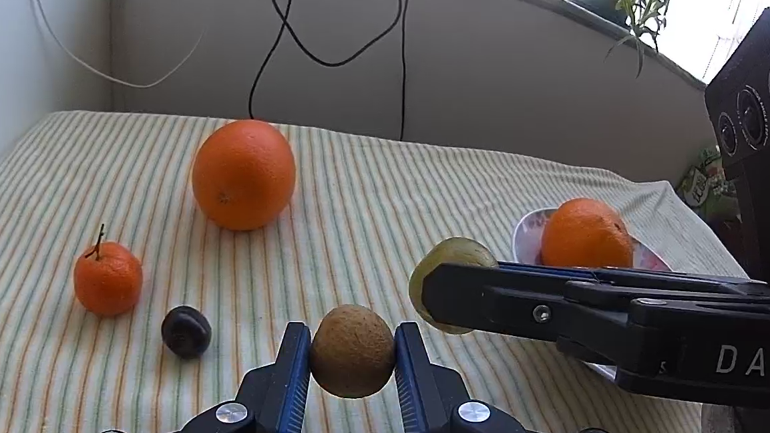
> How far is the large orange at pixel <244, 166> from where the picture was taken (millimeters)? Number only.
219
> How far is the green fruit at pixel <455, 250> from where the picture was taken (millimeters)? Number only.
135
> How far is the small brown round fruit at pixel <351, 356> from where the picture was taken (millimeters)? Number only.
109
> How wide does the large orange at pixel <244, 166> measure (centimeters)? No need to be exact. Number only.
6
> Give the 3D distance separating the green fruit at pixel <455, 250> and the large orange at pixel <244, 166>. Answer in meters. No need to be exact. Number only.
0.13
